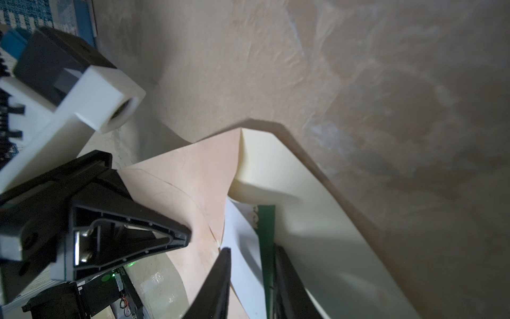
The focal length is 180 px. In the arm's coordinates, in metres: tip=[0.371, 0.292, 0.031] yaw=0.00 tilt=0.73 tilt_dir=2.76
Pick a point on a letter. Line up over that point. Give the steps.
Letter: pixel (242, 249)
Going straight down, the gripper lands at: (250, 259)
Offset right in the picture ≈ -0.005 m
Offset up in the picture ≈ 0.003 m
Picture right, in the arm's axes = (cos(yaw), sin(yaw)) = (cos(0.00), sin(0.00)) = (1.000, 0.000)
Picture up, in the arm's axes = (-sin(yaw), cos(yaw)) = (0.000, 1.000)
Move = offset right * picture right + offset up * picture up = -0.005 * (1.000, 0.000) + 0.003 * (0.000, 1.000) = (-0.005, 0.003) m
New position = tip + move = (0.371, 0.292) + (-0.005, 0.003) = (0.366, 0.295) m
Distance to move = sqrt((-0.005)^2 + 0.003^2) = 0.006 m
Already lined up (within 0.02 m)? 0.006 < 0.02, so yes
